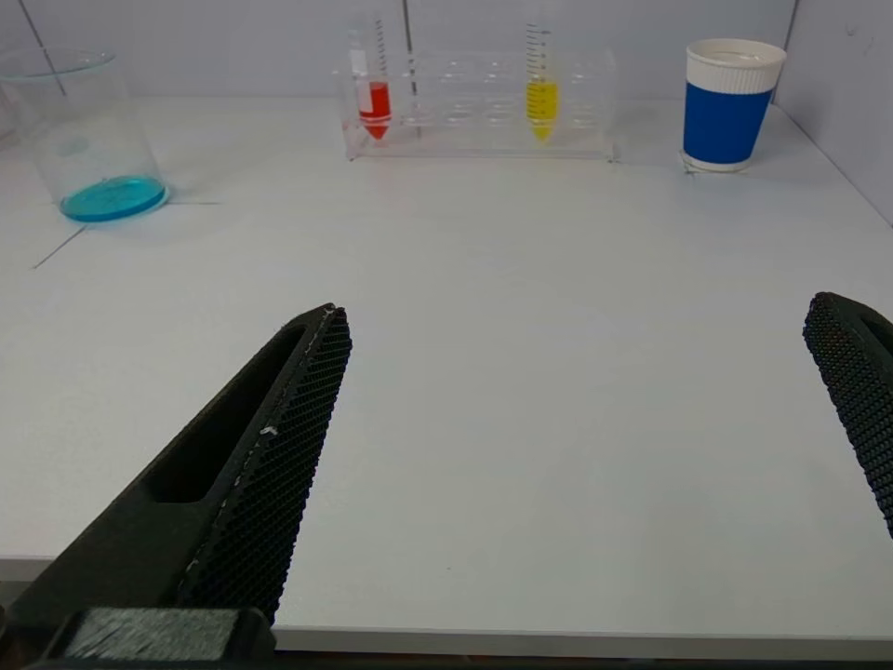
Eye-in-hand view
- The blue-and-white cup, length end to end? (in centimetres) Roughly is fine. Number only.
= 11
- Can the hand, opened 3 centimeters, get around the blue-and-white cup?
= no
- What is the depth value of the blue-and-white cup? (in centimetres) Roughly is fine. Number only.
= 46
